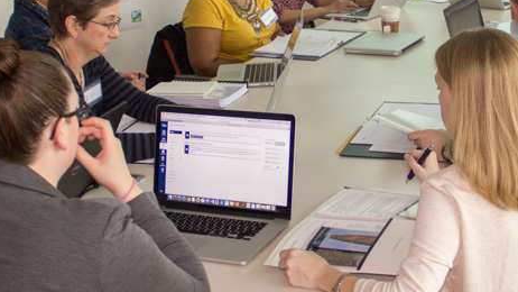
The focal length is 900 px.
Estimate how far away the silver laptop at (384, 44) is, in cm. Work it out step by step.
Edges: (344, 49), (423, 37)
Actual size ~ 34.4 cm
Apparent size = sqrt((423 - 344)**2 + (49 - 37)**2) = 80 px
Depth = focal length * actual size / apparent size = 900 * 34.4 / 80 = 387.0 cm
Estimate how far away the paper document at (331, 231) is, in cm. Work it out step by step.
Edges: (281, 239), (409, 249)
Actual size ~ 28.6 cm
Apparent size = sqrt((409 - 281)**2 + (249 - 239)**2) = 128 px
Depth = focal length * actual size / apparent size = 900 * 28.6 / 128 = 201.1 cm
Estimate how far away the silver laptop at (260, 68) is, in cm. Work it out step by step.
Edges: (217, 79), (298, 37)
Actual size ~ 32.8 cm
Apparent size = sqrt((298 - 217)**2 + (79 - 37)**2) = 91 px
Depth = focal length * actual size / apparent size = 900 * 32.8 / 91 = 324.4 cm
